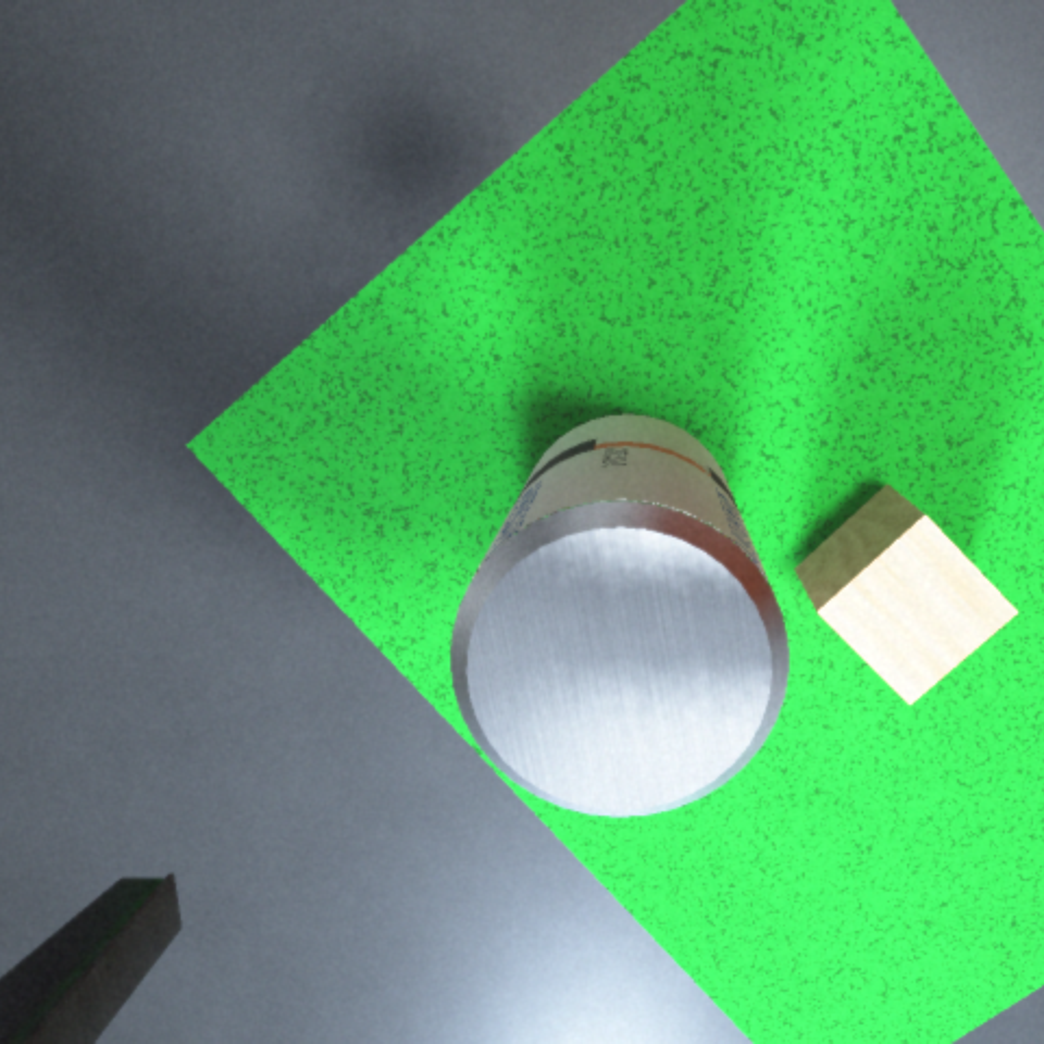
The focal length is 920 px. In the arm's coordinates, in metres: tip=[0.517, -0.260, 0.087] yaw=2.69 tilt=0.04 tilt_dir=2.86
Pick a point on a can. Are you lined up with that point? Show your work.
Can: at (620, 627)
Where the gripper would land: (630, 671)
Gap right in the picture ≈ -0.002 m
Gap up in the picture ≈ 0.009 m
Picture right, in the arm's axes = (cos(yaw), sin(yaw)) = (cos(2.69), sin(2.69)) = (-0.900, 0.436)
Picture up, in the arm's axes = (-sin(yaw), cos(yaw)) = (-0.436, -0.900)
Move = gap right * picture right + gap up * picture up = -0.002 * (-0.900, 0.436) + 0.009 * (-0.436, -0.900) = (-0.002, -0.009) m
Target = tip + move = (0.517, -0.260) + (-0.002, -0.009) = (0.515, -0.269) m
Distance to move = sqrt((-0.002)^2 + (-0.009)^2) = 0.009 m
Lined up (within 0.02 m)? 0.009 < 0.02, so yes
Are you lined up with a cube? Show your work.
Cube: at (901, 594)
Where the gripper would land: (630, 671)
Gap right in the picture ≈ 0.075 m
Gap up in the picture ≈ -0.013 m (as if seen from straight overhead; perspective puts the point's pixel above the landing spot)
Picture right, in the arm's axes = (cos(yaw), sin(yaw)) = (cos(2.69), sin(2.69)) = (-0.900, 0.436)
Picture up, in the arm's axes = (-sin(yaw), cos(yaw)) = (-0.436, -0.900)
Move = gap right * picture right + gap up * picture up = 0.075 * (-0.900, 0.436) + (-0.013) * (-0.436, -0.900) = (-0.062, 0.044) m
Target = tip + move = (0.517, -0.260) + (-0.062, 0.044) = (0.455, -0.216) m
Distance to move = sqrt((-0.062)^2 + 0.044^2) = 0.076 m
Lined up (within 0.02 m)? 0.076 >= 0.02, so no
